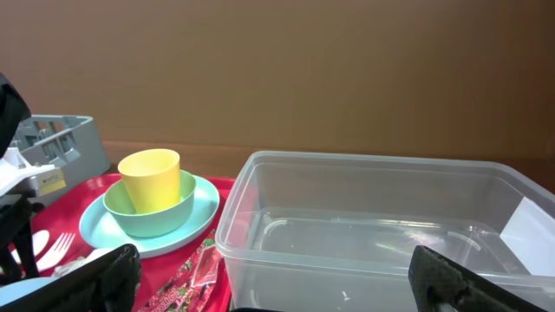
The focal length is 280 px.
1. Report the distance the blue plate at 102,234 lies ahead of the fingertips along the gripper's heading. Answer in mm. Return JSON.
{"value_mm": 213}
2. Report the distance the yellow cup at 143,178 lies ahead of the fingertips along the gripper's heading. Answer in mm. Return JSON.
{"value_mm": 217}
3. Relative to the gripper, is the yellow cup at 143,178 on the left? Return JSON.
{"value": true}
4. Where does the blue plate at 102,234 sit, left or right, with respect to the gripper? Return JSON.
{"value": "left"}
